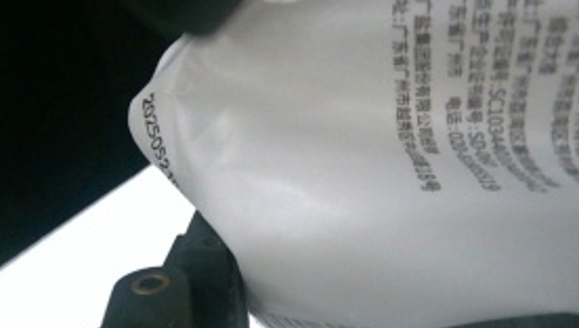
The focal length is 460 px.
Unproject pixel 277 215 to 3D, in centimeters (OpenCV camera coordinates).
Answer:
(-0.2, 0.8, 7.3)

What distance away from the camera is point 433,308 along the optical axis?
0.07 meters

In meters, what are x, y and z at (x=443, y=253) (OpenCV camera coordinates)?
(0.022, 0.013, 0.066)

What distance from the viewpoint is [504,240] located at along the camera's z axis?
63 mm

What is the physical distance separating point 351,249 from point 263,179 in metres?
0.02

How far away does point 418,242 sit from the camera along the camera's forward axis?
6.6 centimetres

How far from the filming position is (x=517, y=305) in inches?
2.58

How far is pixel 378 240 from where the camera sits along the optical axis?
0.07 meters

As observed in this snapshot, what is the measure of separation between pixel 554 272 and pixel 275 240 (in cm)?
4.1

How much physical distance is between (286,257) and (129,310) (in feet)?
0.08

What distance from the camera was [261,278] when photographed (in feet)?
0.26

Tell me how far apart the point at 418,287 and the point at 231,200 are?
3.3cm

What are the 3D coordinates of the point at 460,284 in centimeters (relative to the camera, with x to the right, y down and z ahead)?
(2.5, 1.8, 6.7)

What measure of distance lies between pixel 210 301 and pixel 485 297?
0.04m

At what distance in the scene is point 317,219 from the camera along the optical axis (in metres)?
0.07

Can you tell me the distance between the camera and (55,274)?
1.247ft

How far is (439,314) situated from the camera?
7.0 centimetres

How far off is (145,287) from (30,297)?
35.0 centimetres
